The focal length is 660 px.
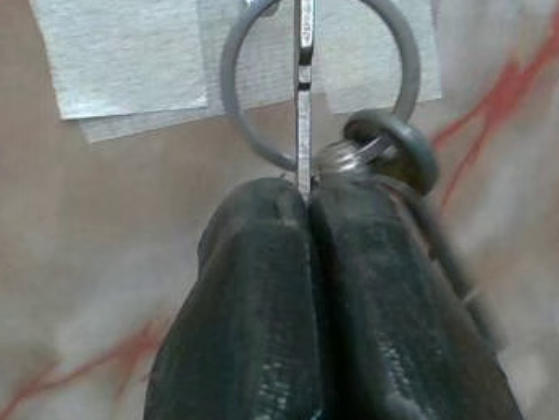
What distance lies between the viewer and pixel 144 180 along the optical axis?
0.166 metres

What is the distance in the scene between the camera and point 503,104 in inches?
7.92

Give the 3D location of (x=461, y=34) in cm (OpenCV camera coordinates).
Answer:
(5.2, -5.0, 18.6)

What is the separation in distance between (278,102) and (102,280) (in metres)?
0.066

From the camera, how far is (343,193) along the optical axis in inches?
3.33

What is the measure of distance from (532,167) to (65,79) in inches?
5.86

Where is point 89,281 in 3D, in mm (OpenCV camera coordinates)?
(-50, 19, 171)

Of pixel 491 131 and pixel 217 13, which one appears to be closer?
pixel 217 13

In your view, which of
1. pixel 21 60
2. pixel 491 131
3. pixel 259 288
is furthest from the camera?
pixel 491 131

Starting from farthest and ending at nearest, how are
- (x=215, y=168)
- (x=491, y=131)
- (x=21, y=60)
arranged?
(x=491, y=131), (x=215, y=168), (x=21, y=60)

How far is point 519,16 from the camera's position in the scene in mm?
192

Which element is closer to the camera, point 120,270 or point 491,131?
point 120,270

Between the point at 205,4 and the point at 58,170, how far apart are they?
0.177 feet

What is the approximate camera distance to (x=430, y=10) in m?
0.179

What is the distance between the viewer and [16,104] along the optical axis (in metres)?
0.148

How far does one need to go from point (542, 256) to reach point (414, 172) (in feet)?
0.335

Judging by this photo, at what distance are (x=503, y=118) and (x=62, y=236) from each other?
0.135 meters

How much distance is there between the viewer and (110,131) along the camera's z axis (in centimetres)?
15.8

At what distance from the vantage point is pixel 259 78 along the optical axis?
0.167 m

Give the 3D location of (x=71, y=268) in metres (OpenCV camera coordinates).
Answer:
(-0.054, 0.015, 0.168)

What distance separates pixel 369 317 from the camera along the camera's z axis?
0.063m

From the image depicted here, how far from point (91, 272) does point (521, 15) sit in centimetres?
14.3
